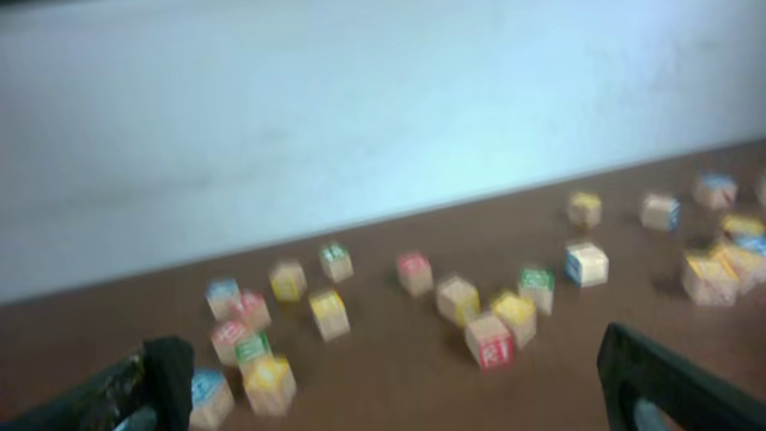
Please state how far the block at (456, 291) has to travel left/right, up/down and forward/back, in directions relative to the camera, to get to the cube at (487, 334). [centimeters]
Right by 1.6 cm, down by 2.6 cm and back by 6.1 cm.

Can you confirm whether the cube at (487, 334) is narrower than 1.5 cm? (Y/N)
N.

